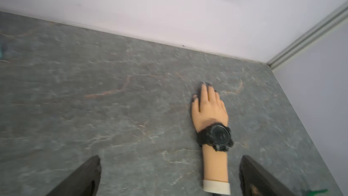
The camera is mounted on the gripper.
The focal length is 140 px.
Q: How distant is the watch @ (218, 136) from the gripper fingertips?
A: 0.224 m.
